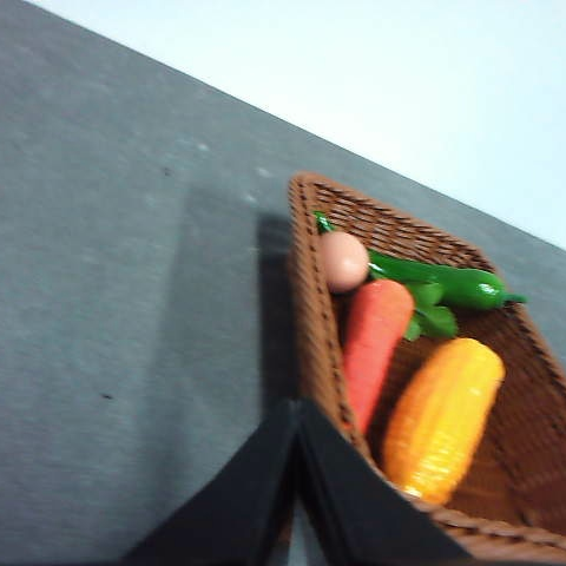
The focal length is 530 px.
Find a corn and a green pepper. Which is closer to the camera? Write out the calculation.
Corn: at (435, 429), depth ≈ 26.4 cm
Green pepper: at (467, 288), depth ≈ 40.8 cm
Compare the depths: 26.4 < 40.8
Closer: corn
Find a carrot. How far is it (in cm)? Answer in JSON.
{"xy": [383, 303], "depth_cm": 34.0}
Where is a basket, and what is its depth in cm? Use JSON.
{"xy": [548, 492], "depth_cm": 30.9}
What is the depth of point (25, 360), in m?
0.249
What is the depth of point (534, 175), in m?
0.815
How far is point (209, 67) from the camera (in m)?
0.674
